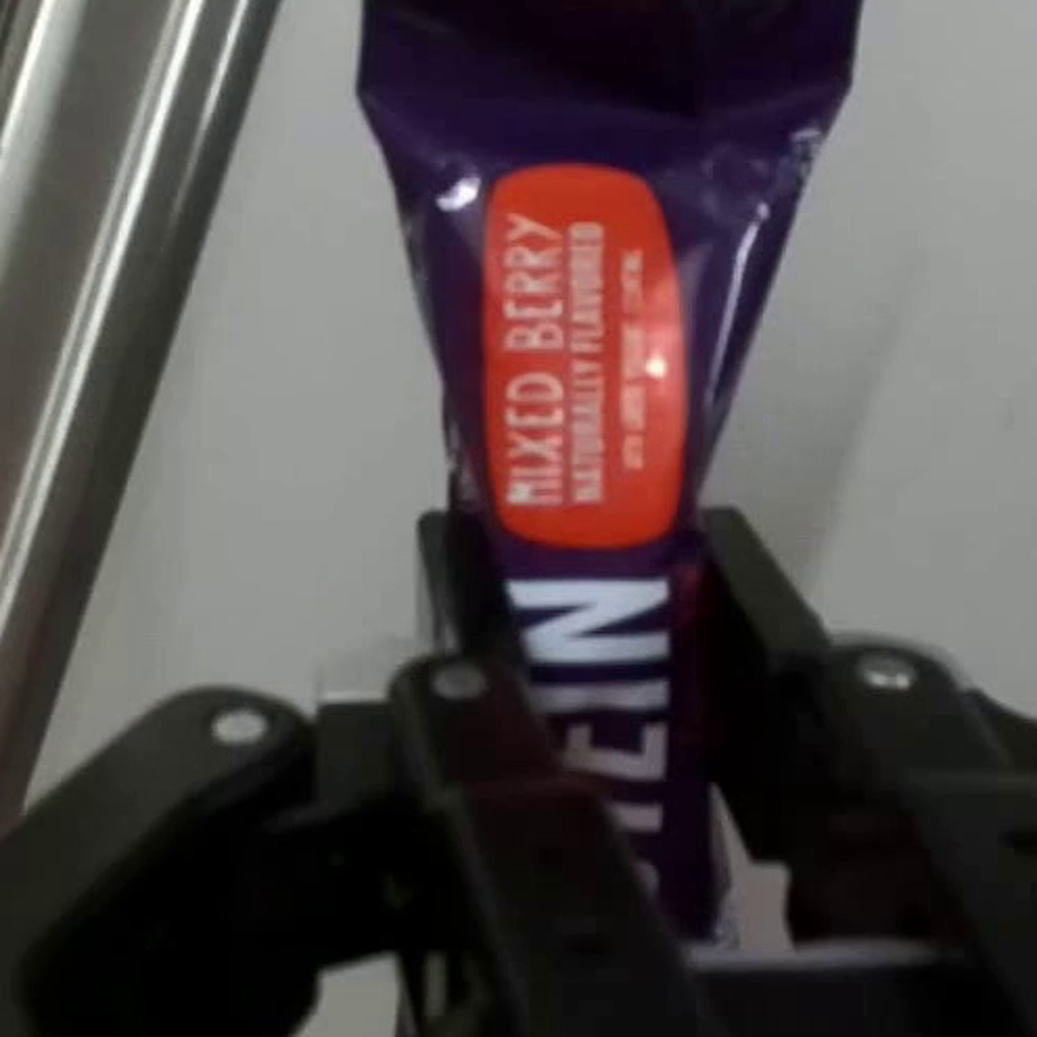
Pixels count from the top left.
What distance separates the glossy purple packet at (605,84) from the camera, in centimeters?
14.7cm
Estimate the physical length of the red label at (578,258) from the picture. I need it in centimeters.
3.7cm
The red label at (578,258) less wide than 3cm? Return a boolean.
True
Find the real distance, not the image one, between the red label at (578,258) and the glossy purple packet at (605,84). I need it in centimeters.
1.7cm
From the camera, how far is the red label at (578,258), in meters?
0.148m
